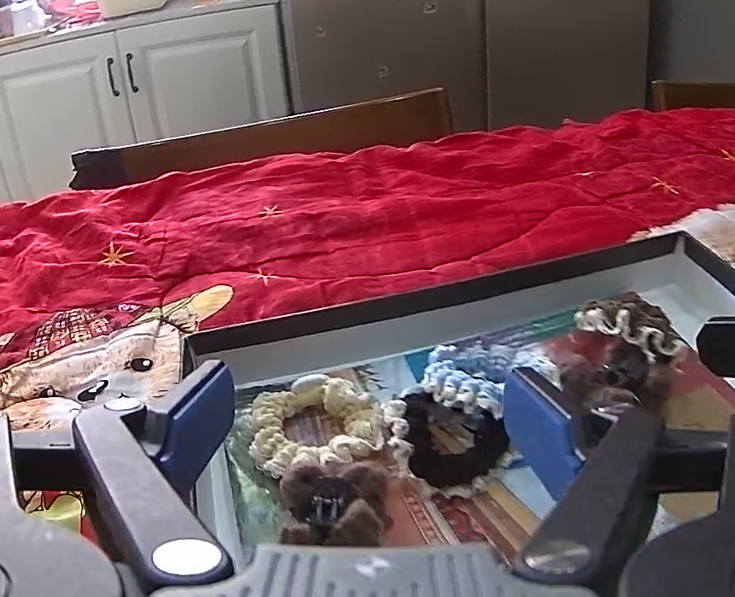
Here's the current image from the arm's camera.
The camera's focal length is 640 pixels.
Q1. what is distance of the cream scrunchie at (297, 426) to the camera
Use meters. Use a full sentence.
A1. From the viewpoint of this photo, the cream scrunchie at (297, 426) is 0.317 m away.

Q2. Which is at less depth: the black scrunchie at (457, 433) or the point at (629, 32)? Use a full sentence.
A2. From the camera's viewpoint, the closer of the black scrunchie at (457, 433) and the point at (629, 32) is the black scrunchie at (457, 433).

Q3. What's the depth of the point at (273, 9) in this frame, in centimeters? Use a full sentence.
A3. In this image, the depth of the point at (273, 9) is roughly 157.2 cm.

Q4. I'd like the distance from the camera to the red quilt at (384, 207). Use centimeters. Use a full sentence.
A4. The red quilt at (384, 207) has a depth from the camera of 50.0 cm.

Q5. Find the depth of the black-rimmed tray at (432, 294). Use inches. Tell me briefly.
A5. The depth of the black-rimmed tray at (432, 294) is 14.0 in.

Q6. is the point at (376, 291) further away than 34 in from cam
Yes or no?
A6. no

